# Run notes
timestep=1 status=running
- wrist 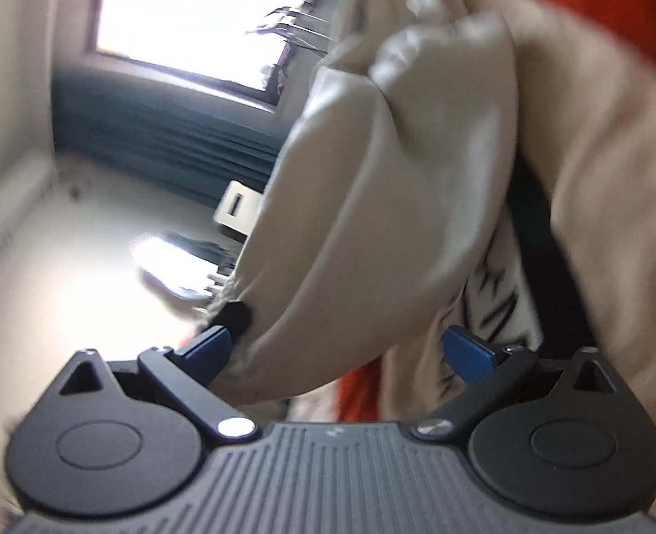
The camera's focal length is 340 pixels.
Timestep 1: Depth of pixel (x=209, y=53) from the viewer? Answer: approximately 1.65m
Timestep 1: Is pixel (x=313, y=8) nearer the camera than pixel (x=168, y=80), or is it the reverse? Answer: pixel (x=313, y=8)
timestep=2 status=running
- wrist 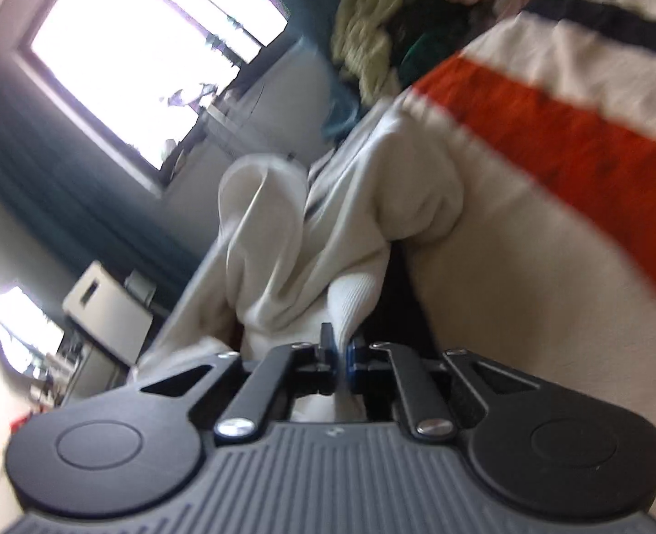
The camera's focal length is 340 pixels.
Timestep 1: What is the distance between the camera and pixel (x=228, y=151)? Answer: approximately 1.91m
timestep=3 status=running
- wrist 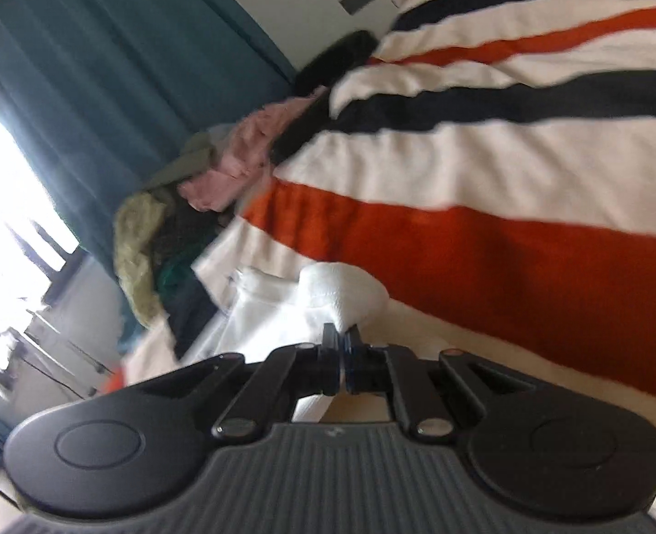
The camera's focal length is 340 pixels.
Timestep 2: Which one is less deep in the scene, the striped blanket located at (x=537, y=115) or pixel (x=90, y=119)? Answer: the striped blanket located at (x=537, y=115)
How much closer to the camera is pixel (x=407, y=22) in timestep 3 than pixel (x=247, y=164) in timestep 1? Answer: 1.35m
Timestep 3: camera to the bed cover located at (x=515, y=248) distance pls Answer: approximately 0.19m
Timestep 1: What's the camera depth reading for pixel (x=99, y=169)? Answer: approximately 2.07m
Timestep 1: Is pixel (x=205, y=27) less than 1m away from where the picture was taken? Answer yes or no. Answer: no
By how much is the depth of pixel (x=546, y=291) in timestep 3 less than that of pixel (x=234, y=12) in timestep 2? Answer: 1.09m
